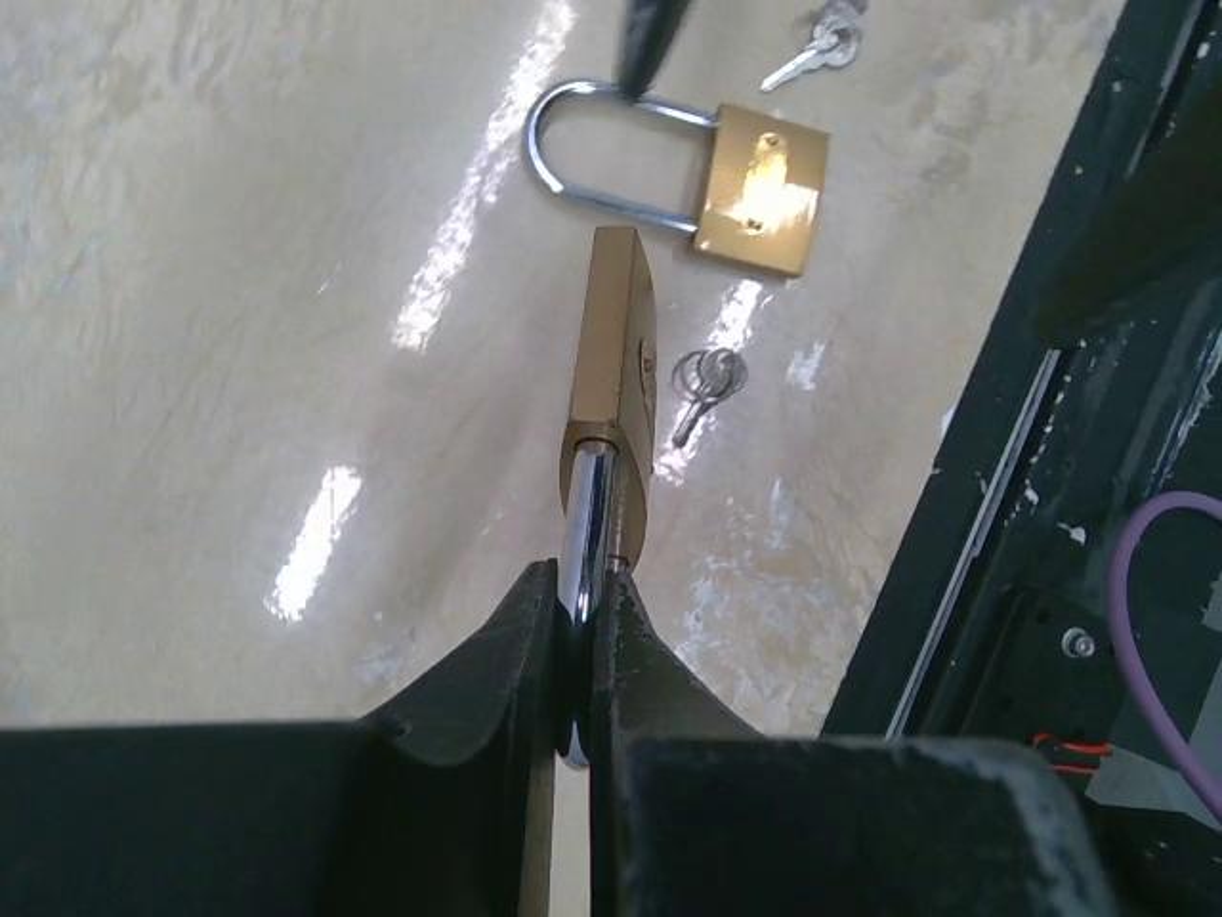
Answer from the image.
check: width of the small brass padlock at (770,161) < 6 cm? Answer yes or no.
Answer:
Yes.
What is the true length of the small brass padlock at (770,161), not its size in pixels? Roughly is fine.
Answer:
Approx. 11 cm.
